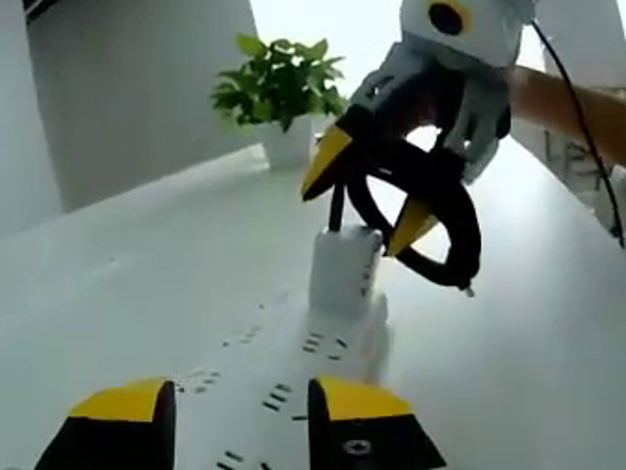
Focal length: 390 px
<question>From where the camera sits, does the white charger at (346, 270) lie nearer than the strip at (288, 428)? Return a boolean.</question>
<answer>False</answer>
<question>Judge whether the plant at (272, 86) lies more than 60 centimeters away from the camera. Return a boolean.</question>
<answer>True</answer>
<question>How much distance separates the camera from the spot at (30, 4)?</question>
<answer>243.0 centimeters</answer>
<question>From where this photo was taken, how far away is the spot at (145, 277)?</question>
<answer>42.4 centimeters</answer>
